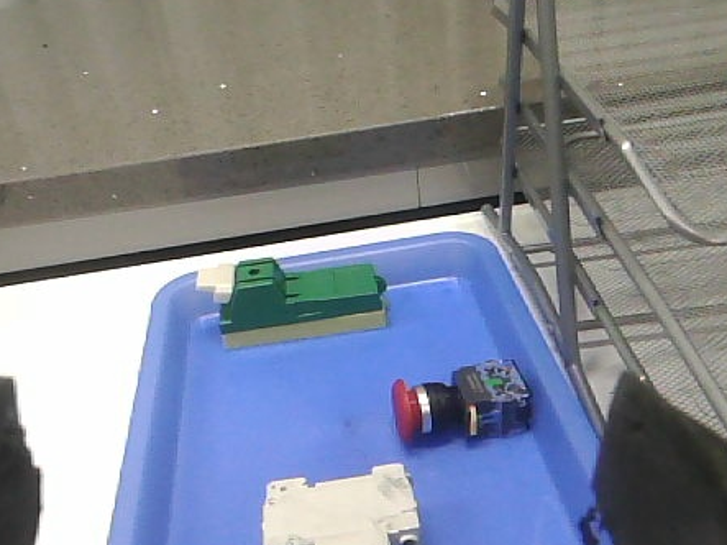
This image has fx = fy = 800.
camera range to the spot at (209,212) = 68.3 centimetres
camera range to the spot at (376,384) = 52.9 centimetres
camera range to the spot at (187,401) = 53.5 centimetres
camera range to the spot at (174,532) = 44.4 centimetres
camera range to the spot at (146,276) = 67.6 centimetres
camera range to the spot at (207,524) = 44.8 centimetres
